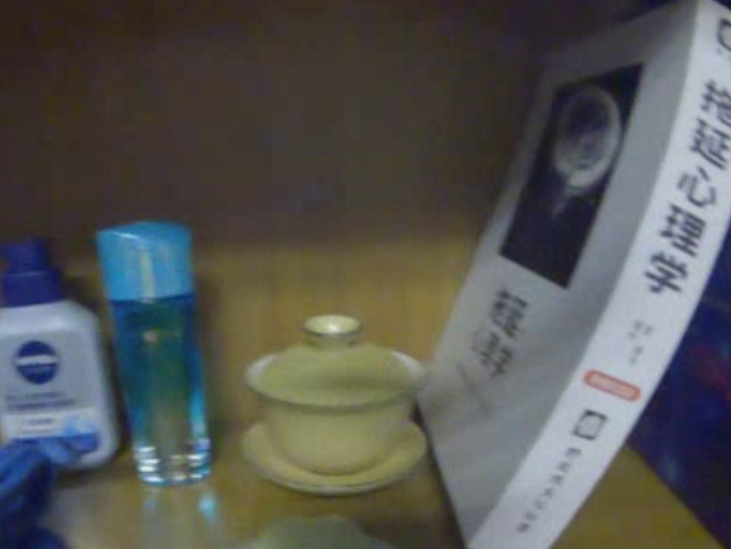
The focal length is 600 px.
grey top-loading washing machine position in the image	not in this picture
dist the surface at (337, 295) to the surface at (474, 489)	15.8 centimetres
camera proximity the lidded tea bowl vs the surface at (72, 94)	the lidded tea bowl
